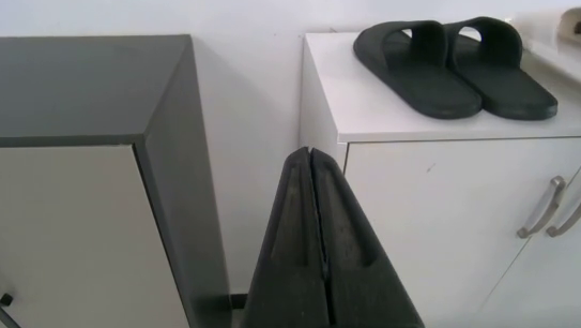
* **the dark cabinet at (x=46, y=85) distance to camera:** 0.44 meters
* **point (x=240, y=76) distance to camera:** 0.66 meters
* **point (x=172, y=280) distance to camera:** 0.48 meters
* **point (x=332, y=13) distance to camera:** 0.60 meters
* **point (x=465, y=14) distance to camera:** 0.61 meters
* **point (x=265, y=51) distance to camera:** 0.63 meters
